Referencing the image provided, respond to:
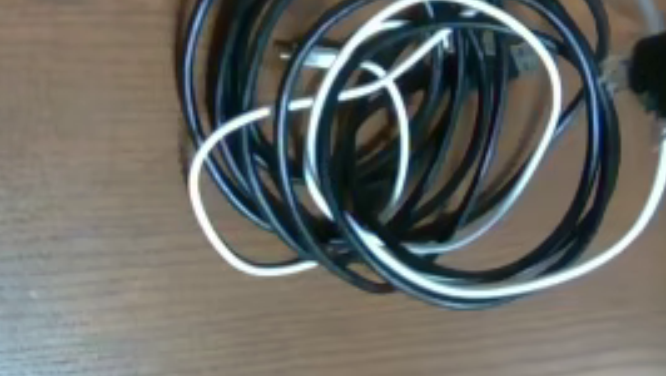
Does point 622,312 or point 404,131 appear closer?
point 404,131

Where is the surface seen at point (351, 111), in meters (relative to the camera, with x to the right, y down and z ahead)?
(0.006, -0.027, 0.298)

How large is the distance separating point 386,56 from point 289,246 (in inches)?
3.02

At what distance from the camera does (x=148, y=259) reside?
10.79 inches

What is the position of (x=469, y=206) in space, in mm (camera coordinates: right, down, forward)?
(52, 7, 329)

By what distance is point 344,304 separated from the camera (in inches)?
12.70

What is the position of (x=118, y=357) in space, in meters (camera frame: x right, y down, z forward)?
(-0.074, 0.058, 0.273)

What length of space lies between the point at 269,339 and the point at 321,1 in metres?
0.126

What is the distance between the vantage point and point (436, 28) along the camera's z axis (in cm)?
29.2

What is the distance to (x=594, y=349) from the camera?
408 millimetres

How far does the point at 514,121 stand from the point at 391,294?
9.1cm

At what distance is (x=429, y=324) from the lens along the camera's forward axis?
0.348m

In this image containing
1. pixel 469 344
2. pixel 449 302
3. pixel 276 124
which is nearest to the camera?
pixel 276 124

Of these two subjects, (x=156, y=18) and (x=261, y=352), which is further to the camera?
(x=261, y=352)

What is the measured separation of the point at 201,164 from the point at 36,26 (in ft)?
0.230

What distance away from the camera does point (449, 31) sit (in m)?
0.300

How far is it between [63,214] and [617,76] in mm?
252

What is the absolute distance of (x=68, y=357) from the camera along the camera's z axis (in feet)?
0.863

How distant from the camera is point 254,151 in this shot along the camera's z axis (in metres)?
0.275

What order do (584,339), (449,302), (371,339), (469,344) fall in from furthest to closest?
(584,339) > (469,344) > (371,339) > (449,302)

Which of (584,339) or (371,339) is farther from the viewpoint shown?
(584,339)

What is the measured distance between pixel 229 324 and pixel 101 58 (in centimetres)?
10.6

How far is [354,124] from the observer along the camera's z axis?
300 millimetres
